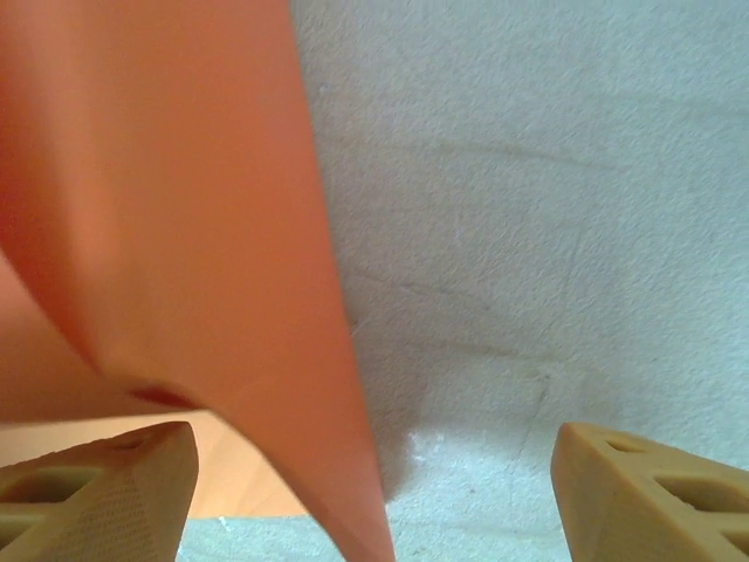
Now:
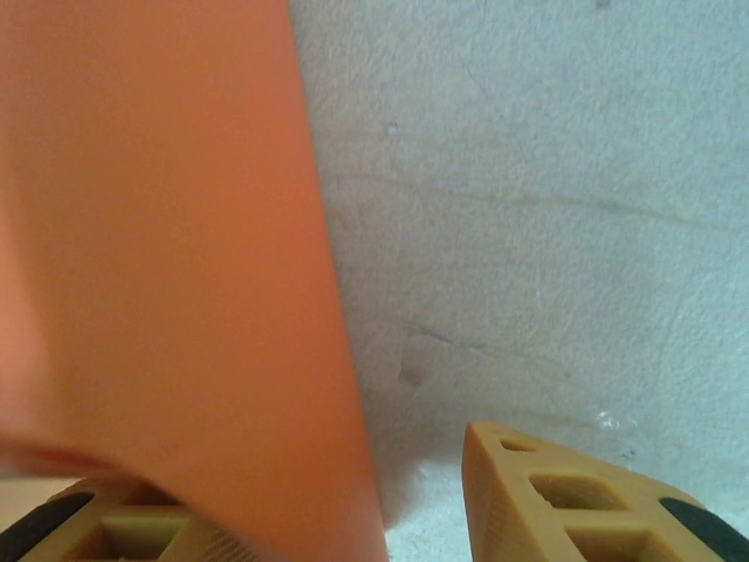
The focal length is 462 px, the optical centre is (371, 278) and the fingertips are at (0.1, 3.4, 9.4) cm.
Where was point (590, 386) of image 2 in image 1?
[507, 318]
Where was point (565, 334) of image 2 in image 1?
[483, 270]
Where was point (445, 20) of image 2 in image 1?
out of view
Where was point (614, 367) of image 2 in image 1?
[527, 298]
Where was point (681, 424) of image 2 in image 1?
[587, 348]
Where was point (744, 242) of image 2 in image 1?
[630, 181]
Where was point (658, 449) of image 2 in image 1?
[568, 372]
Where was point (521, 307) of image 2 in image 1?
[443, 247]
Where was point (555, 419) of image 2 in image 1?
[478, 350]
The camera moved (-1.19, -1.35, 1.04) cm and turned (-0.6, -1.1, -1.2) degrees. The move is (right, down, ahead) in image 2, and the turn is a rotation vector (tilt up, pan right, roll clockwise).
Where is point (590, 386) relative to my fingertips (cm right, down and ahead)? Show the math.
Same point in image 1: (507, 318)
Lens distortion: small
With the camera's turn undone = (507, 318) rotated by (0.6, 1.1, 1.2) degrees = (516, 316)
Disparity in x = 516 - 590 = -74 px
Pixels from centre = 516 - 371 = 145 px
Depth = (focal length * move right - pixels from centre * move ahead) / disparity = (462 * (-1.19) - 145 * 1.04) / (-74) = (-549.78 - 150.8) / (-74) = -700.58 / (-74) = 9.5 cm
Right of the camera = (x - centre x) * depth / focal length = (590 - 371) * 9.5 / 462 = 4.5 cm
Down from the camera = (y - centre y) * depth / focal length = (386 - 278) * 9.5 / 462 = 2.2 cm
From the fingertips = (right, down, depth) - fingertips = (4.5, 2.2, 9.5) - (0.1, 3.4, 9.4) = (4.4, -1.2, 0.1) cm
Between the fingers? maybe
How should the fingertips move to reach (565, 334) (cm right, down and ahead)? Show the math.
Same point in image 1: (483, 270)
Lens distortion: small
With the camera's turn undone = (483, 270) rotated by (0.6, 1.1, 1.2) degrees = (493, 268)
Disparity in x = 493 - 565 = -72 px
Pixels from centre = 493 - 371 = 122 px
Depth = (focal length * move right - pixels from centre * move ahead) / disparity = (462 * (-1.19) - 122 * 1.04) / (-72) = (-549.78 - 126.88) / (-72) = -676.66 / (-72) = 9.4 cm
Right of the camera = (x - centre x) * depth / focal length = (565 - 371) * 9.4 / 462 = 3.9 cm
Down from the camera = (y - centre y) * depth / focal length = (334 - 278) * 9.4 / 462 = 1.1 cm
From the fingertips = (right, down, depth) - fingertips = (3.9, 1.1, 9.4) - (0.1, 3.4, 9.4) = (3.8, -2.3, 0.0) cm
Between the fingers? no
